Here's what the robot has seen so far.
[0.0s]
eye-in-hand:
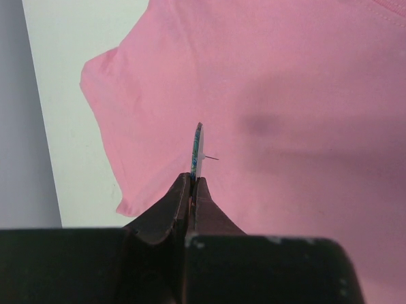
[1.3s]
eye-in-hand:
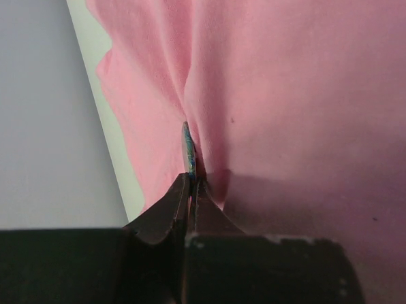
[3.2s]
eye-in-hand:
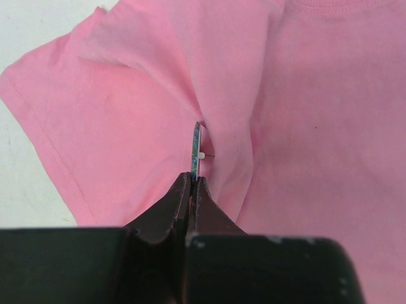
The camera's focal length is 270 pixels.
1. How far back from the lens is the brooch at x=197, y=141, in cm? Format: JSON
{"answer_cm": 14.5}
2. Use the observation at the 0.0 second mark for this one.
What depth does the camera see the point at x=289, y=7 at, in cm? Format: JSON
{"answer_cm": 16.4}
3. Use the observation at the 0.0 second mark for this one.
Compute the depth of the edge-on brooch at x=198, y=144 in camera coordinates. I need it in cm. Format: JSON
{"answer_cm": 14.0}
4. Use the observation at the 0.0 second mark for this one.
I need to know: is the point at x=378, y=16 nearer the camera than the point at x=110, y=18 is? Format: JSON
{"answer": true}
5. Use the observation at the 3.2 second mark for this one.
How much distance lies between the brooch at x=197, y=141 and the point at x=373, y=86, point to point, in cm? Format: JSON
{"answer_cm": 12.9}
